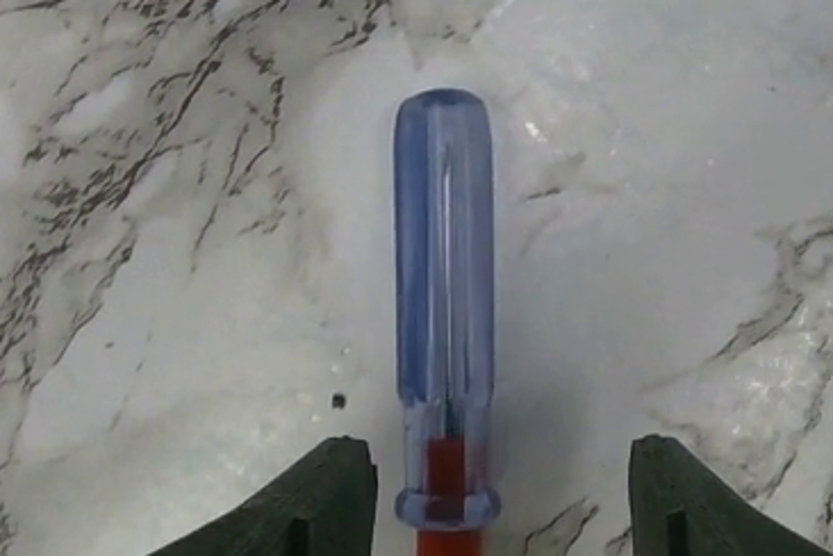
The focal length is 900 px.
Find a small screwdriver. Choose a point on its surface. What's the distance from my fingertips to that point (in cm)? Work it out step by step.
Where the fingertips would meet: pixel (502, 463), depth: about 14.9 cm
Small screwdriver: pixel (438, 390), depth: about 17.2 cm
Forward = object depth - fingertip depth = 17.2 - 14.9 = 2.3 cm
Right of the fingertips: about -1.3 cm
Down from the fingertips: about -1.1 cm
Distance = sqrt(forward^2 + right^2 + down^2) = sqrt(2.3^2 + (-1.3)^2 + (-1.1)^2) = 2.9 cm
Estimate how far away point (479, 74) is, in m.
0.179
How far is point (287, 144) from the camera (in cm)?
17.9
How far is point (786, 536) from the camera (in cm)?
9.8
